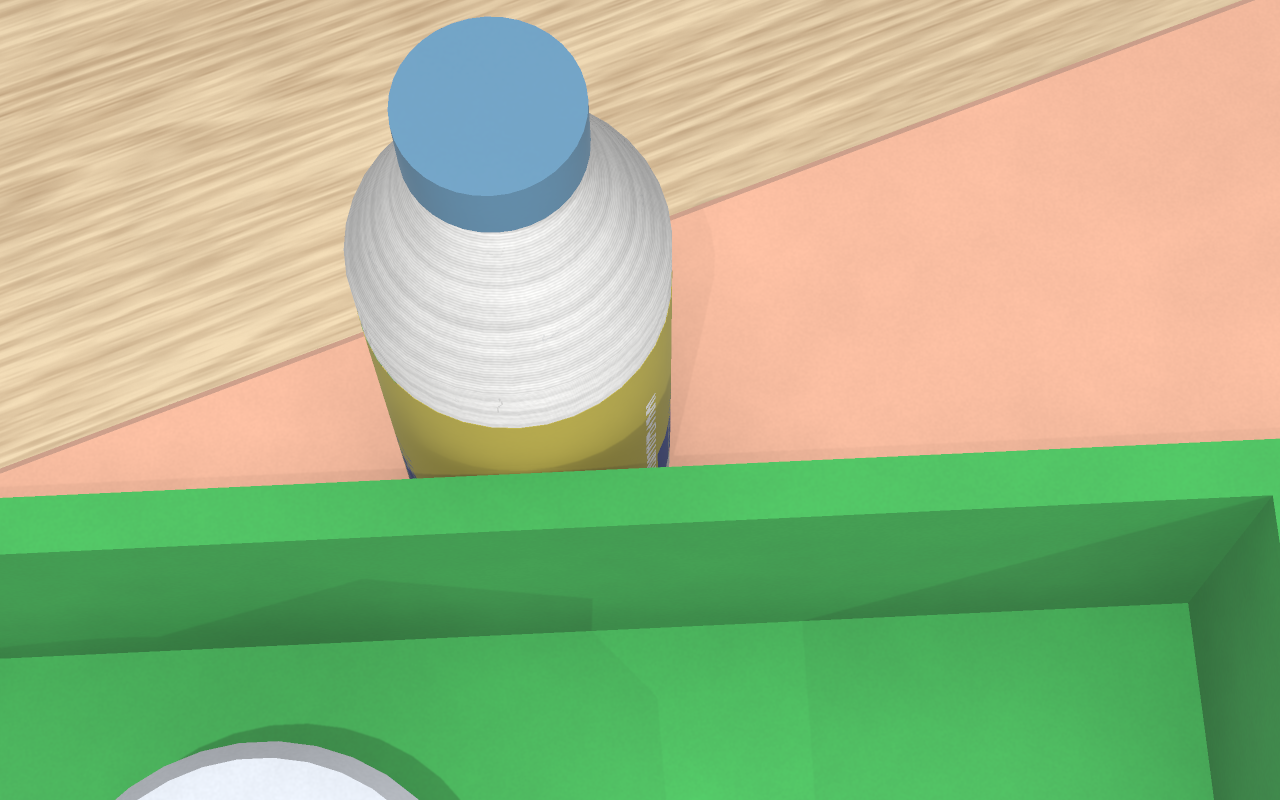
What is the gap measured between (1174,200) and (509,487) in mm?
185

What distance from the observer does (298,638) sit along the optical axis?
0.48 m

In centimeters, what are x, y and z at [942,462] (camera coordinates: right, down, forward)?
(5.4, 1.1, 42.4)

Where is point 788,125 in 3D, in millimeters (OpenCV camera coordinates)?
(85, -158, 1354)

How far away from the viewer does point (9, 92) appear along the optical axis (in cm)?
136.5

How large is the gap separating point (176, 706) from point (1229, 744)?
0.21m

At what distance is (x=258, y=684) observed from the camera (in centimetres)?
48.4

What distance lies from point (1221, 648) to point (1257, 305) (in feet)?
0.29

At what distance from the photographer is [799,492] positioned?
422 millimetres

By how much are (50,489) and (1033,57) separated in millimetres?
960

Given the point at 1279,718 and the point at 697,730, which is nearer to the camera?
the point at 1279,718

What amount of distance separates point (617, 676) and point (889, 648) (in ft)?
0.18

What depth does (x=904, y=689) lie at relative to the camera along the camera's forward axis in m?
0.48

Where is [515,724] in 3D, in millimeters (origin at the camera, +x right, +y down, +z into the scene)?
(-25, 66, 481)

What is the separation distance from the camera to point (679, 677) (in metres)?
0.48

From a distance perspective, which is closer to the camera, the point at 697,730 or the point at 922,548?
the point at 922,548

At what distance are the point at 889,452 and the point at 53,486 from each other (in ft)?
0.59

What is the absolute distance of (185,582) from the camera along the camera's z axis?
0.44 m

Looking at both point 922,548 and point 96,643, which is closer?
point 922,548

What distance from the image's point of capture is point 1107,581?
18.51 inches

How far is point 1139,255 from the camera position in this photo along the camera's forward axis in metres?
0.52
